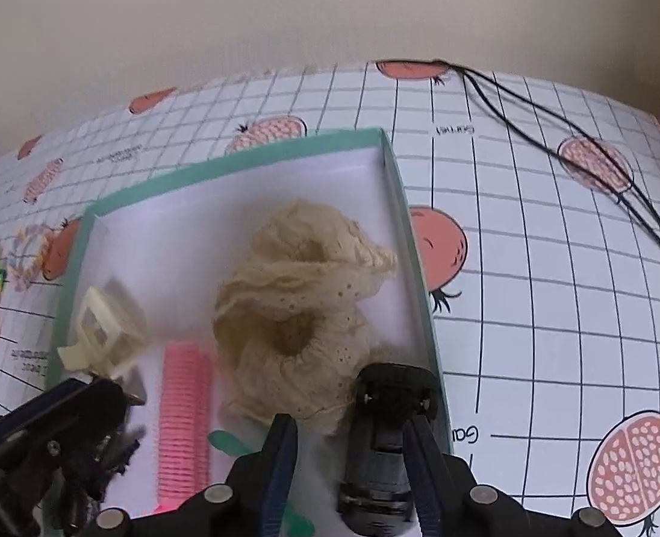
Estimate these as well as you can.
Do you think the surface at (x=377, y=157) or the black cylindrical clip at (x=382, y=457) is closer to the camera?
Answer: black cylindrical clip at (x=382, y=457)
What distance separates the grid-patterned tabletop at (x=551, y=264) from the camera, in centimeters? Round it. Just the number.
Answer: 19
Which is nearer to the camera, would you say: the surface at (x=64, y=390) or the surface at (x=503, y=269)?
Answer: surface at (x=64, y=390)
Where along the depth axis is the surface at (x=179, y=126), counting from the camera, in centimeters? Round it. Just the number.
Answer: 33
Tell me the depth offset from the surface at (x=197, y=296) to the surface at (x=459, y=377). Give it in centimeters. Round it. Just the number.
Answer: -5
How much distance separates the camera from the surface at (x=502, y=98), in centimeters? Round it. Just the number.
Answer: 27
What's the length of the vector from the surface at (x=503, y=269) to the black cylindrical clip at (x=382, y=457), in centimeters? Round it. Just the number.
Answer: 13
